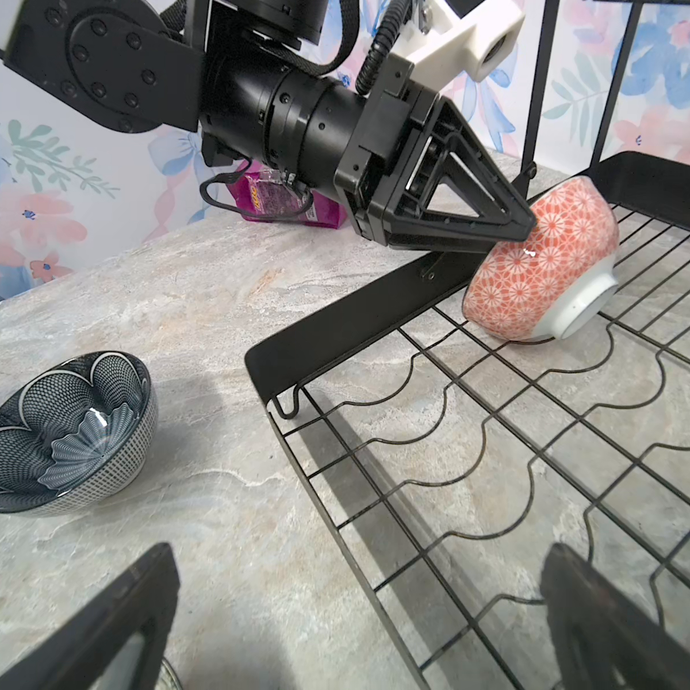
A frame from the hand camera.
Operator: I want to know the distance between the gripper fingertips and the black dish rack at pixel <343, 311>.
[a] 10.6 cm
[b] 20.3 cm
Robot: b
Operator: Work out where to send the fingers, relative to themselves, to reach the bowl at pixel <541, 263>.
[a] right 10.8 cm, up 2.4 cm and forward 17.2 cm
[b] left 10.8 cm, down 2.4 cm and forward 17.2 cm
[c] left 10.8 cm, up 2.4 cm and forward 17.2 cm
[d] right 10.8 cm, down 2.4 cm and forward 17.2 cm
Robot: a
